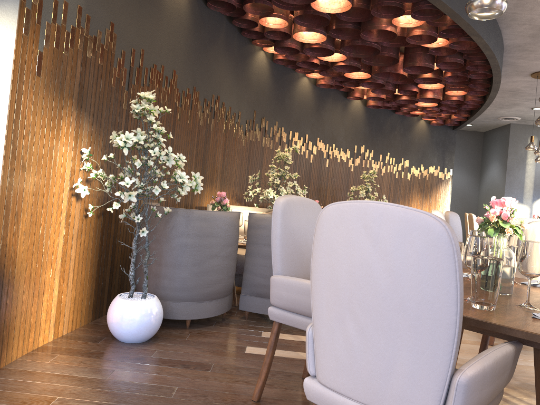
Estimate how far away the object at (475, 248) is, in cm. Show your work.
Opposite edges: (484, 232), (470, 277)
Actual span ≈ 17.3 cm
Apparent span = sqrt((484 - 470)^2 + (277 - 232)^2) = 47 px
Focal length ≈ 470 px
Depth = focal length * actual span / apparent span = 470 * 17.3 / 47 = 173.0 cm
